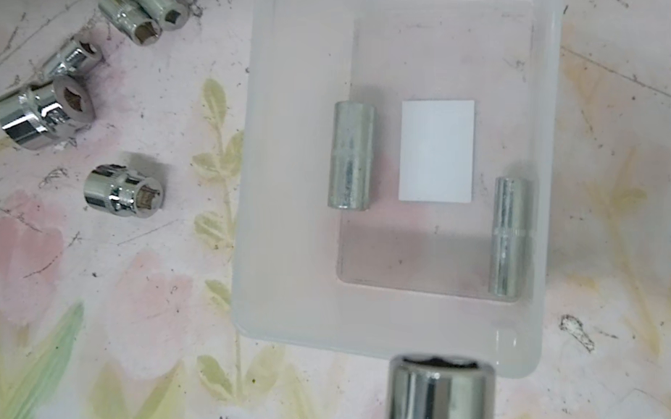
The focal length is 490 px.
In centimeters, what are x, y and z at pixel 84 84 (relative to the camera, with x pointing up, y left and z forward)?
(6.9, 14.2, 31.7)

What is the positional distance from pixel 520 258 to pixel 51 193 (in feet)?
0.904

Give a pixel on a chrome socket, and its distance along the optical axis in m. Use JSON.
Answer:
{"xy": [440, 409], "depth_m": 0.081}

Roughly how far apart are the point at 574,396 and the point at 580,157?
10.0cm

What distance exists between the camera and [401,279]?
0.234 meters

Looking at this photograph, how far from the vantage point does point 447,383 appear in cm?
8.1

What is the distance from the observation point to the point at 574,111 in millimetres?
203

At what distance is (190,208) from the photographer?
0.287m

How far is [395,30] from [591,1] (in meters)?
0.093

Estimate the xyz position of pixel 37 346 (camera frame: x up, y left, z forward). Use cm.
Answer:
(-7.4, 16.9, 32.7)

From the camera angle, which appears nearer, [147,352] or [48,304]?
[147,352]

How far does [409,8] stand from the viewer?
23.5cm

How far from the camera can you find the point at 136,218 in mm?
300

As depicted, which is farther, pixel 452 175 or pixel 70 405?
pixel 70 405

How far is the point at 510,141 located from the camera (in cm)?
21.3

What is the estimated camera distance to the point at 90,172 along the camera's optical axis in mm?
284

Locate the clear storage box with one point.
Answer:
(259, 145)

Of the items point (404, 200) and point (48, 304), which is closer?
point (404, 200)

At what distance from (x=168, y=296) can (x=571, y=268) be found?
8.40 inches
